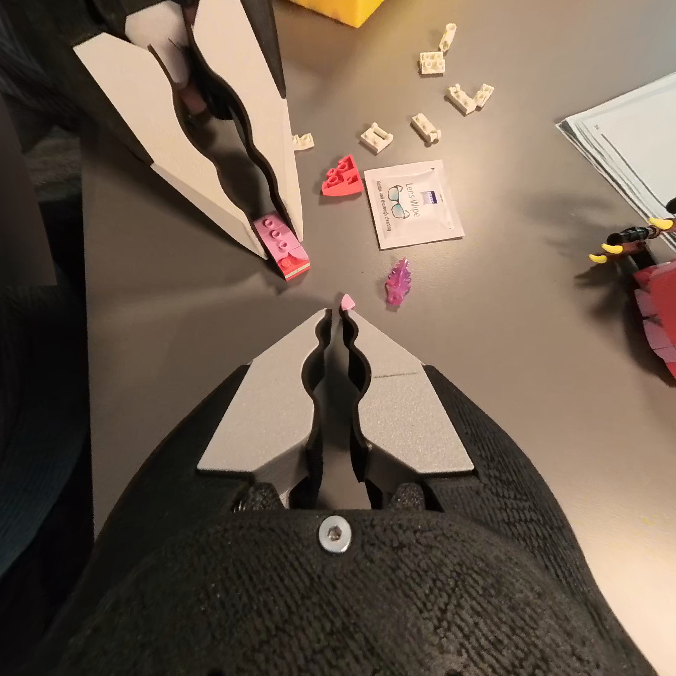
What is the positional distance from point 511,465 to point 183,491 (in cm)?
7.3

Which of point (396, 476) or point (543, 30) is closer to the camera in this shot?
point (396, 476)

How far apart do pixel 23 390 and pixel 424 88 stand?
13.24 inches

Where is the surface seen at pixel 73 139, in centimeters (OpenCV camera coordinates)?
(-97.6, -73.0, 104.5)

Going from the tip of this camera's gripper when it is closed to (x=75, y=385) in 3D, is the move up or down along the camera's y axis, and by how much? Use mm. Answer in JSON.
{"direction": "down", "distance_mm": 49}

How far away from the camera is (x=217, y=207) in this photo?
13.8cm

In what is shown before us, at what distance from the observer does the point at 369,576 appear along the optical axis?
45 mm

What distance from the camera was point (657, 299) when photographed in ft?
0.452

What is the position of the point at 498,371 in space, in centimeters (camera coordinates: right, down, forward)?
(8.2, 1.7, 14.6)

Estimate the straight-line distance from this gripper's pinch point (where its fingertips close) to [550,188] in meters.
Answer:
0.155

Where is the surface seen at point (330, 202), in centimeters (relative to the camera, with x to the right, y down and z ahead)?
(-0.5, -8.4, 17.6)

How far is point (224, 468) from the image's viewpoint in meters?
0.065

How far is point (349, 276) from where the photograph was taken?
0.162 meters

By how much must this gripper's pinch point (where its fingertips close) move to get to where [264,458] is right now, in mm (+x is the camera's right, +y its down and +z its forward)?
(-17, 42, -86)

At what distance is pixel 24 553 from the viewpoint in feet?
0.635

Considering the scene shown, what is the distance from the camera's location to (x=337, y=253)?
167mm

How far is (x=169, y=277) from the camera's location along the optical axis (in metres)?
0.165

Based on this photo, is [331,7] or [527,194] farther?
[331,7]

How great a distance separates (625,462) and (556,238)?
0.121 m

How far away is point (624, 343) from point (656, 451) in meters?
0.053

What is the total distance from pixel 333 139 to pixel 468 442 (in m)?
0.201

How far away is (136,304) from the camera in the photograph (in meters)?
0.160

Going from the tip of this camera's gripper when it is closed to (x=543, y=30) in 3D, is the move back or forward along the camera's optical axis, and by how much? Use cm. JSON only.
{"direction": "forward", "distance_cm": 5.9}

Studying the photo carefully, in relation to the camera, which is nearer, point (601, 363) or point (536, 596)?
point (536, 596)

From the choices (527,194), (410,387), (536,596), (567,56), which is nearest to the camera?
(536,596)

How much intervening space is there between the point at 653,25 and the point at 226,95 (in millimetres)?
321

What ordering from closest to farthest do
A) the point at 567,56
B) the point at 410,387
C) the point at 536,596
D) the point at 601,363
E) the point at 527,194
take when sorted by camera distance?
the point at 536,596 < the point at 410,387 < the point at 601,363 < the point at 527,194 < the point at 567,56
